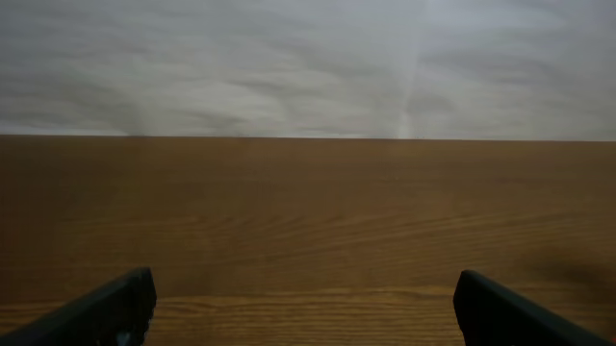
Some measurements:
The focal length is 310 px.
sensor-to-spot at (413, 267) distance - 345 millimetres
the spot at (333, 323) distance from viewpoint - 281 millimetres
d(the spot at (343, 77), the spot at (466, 88)) - 251 millimetres
the spot at (343, 77) depth from viewpoint - 590 millimetres
camera range to the spot at (321, 36) - 550 millimetres
